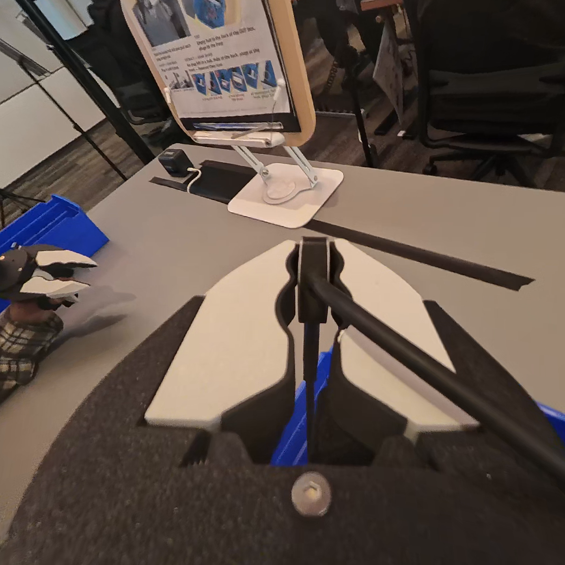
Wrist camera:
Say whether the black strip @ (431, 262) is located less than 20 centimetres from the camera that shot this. no
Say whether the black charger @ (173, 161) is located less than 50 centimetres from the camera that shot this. no
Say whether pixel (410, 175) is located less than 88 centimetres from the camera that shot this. yes
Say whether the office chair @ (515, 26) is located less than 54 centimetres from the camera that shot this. no
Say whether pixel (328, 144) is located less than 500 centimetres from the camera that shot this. yes
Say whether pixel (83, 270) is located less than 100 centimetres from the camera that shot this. yes
